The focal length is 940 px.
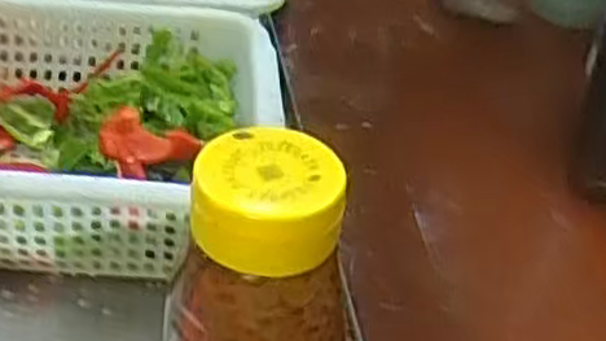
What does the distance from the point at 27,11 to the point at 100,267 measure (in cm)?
22.1

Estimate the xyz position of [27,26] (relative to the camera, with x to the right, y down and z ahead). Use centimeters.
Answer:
(-20.0, -10.4, 66.4)

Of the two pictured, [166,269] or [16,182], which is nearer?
[16,182]

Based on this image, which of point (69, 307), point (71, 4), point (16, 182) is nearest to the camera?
point (16, 182)

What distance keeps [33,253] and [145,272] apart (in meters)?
0.067

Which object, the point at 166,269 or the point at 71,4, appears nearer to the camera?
the point at 166,269

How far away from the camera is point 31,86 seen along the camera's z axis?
65.8cm

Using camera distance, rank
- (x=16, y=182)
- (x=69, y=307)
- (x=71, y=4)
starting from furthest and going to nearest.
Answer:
(x=71, y=4) → (x=69, y=307) → (x=16, y=182)

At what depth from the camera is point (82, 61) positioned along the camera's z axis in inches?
26.19

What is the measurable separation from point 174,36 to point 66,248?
19.4 cm

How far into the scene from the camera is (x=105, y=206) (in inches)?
19.86

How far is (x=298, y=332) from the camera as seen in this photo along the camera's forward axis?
0.395 meters

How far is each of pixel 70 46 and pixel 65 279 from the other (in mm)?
193

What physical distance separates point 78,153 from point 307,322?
29.0cm

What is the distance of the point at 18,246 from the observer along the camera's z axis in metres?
0.526

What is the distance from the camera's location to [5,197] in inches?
19.11

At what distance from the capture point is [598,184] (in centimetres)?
228.1

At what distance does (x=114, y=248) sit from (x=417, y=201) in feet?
6.012

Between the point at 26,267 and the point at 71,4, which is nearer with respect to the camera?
the point at 26,267

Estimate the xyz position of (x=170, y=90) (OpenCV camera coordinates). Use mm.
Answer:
(-89, -54, 619)

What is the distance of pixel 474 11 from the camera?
2.711m

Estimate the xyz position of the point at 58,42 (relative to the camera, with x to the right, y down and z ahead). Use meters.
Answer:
(-0.177, -0.093, 0.664)

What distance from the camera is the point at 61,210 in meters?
0.503
